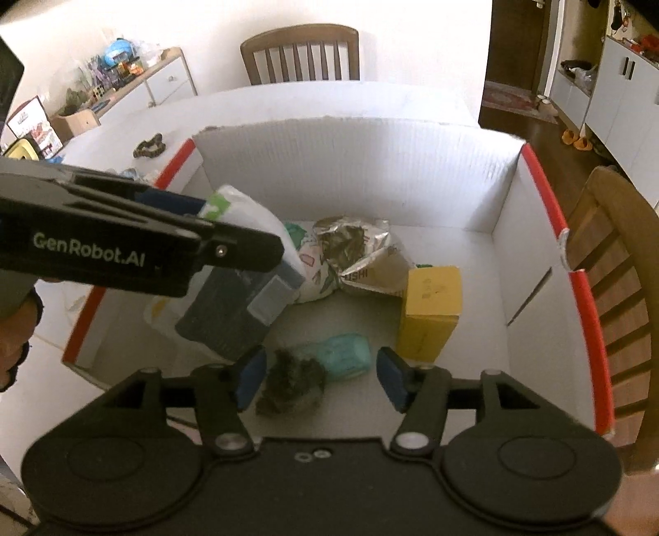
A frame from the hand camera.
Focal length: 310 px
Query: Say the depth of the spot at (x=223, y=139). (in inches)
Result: About 9.2 inches.
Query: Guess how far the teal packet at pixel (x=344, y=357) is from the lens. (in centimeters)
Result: Roughly 20.4 centimeters.
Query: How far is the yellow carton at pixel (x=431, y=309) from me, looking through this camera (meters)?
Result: Depth: 0.157 meters.
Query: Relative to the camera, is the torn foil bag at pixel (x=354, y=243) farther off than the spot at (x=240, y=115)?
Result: nope
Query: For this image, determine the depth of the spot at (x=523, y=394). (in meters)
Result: About 0.070 meters from the camera.
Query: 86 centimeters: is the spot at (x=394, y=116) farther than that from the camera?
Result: nope
